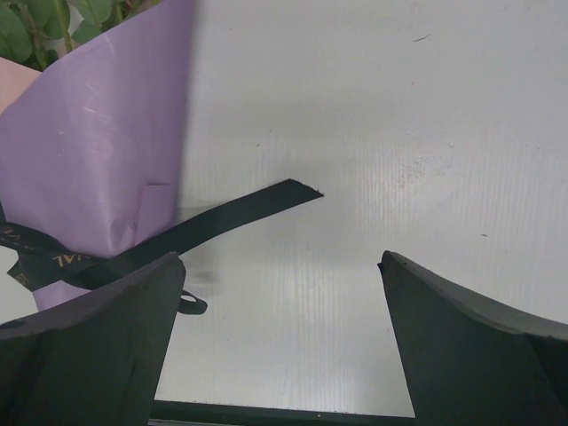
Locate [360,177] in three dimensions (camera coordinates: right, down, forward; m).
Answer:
(0.066, -0.035, 0.301)

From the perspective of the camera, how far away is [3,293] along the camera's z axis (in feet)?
1.177

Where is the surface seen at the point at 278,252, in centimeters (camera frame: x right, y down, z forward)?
(-0.6, 3.2, 31.9)

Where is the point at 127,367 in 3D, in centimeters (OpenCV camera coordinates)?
(-4.5, 4.3, 9.7)

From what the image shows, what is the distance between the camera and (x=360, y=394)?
333mm

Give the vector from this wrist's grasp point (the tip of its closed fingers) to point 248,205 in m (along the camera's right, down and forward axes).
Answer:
(-0.031, -0.029, 0.164)

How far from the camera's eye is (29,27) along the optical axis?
11.76 inches

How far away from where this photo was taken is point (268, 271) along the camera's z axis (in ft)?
1.060

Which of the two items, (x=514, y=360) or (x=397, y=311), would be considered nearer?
(x=514, y=360)

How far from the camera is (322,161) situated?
0.993 feet

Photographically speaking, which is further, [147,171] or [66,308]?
[147,171]

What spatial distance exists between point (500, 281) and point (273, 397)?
23.8 centimetres

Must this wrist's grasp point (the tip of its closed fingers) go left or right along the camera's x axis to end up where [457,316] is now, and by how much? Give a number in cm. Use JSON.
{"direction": "right", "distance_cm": 4.3}

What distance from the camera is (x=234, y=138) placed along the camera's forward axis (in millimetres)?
307

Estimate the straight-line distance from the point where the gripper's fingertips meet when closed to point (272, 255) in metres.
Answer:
0.172

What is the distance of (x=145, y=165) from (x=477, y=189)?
0.272 m

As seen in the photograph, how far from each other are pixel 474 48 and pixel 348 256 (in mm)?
200

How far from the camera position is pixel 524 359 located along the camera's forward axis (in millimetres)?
61

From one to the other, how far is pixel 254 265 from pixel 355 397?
6.37 inches

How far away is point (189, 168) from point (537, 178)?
0.299 metres

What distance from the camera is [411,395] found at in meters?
0.115

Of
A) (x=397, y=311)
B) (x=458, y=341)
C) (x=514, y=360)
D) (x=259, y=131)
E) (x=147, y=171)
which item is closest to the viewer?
(x=514, y=360)

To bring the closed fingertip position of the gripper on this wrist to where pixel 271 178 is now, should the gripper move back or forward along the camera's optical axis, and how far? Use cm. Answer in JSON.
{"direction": "forward", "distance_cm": 16.0}

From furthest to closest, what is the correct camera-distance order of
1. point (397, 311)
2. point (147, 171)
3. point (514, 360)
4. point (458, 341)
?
point (147, 171)
point (397, 311)
point (458, 341)
point (514, 360)

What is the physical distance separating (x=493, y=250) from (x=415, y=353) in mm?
234

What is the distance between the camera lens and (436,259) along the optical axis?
305mm

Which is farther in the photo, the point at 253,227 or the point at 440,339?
the point at 253,227
